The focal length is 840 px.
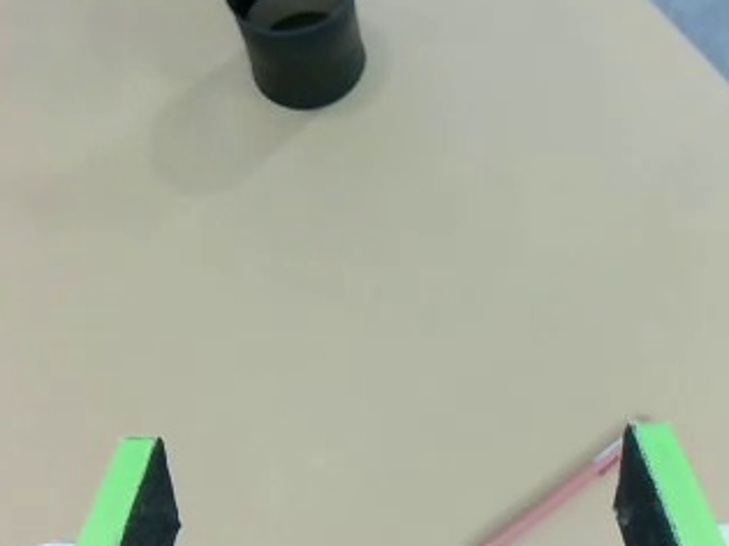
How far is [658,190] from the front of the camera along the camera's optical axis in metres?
0.542

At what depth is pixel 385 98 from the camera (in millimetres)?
576

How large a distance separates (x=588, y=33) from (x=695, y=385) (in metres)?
0.263

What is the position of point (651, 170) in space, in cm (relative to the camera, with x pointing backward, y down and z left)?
(-54.7, -6.8, -19.5)

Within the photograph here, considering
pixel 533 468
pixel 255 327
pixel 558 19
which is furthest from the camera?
pixel 558 19

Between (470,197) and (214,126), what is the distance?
0.186 meters

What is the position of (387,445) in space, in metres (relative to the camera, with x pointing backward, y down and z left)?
(-0.506, 0.105, -0.014)

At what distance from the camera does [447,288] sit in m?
0.533

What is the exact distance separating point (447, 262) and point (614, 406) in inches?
5.51

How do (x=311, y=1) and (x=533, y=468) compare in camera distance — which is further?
(x=311, y=1)

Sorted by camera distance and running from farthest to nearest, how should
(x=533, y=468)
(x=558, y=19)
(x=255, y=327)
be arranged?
(x=558, y=19)
(x=255, y=327)
(x=533, y=468)

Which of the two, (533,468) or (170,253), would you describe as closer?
(533,468)

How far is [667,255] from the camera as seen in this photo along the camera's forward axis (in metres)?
0.528

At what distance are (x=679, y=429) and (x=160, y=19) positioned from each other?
1.544 feet

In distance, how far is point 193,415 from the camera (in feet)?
1.703

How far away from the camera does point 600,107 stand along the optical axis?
1.848 feet

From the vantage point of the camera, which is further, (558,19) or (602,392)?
(558,19)

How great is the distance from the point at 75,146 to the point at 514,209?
1.032ft

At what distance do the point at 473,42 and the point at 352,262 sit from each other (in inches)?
7.27

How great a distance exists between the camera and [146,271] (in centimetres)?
55.0

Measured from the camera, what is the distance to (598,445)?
497 millimetres

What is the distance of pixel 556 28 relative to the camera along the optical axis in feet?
1.914

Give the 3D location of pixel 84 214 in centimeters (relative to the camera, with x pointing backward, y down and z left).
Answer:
(-56.5, -3.9, 19.6)
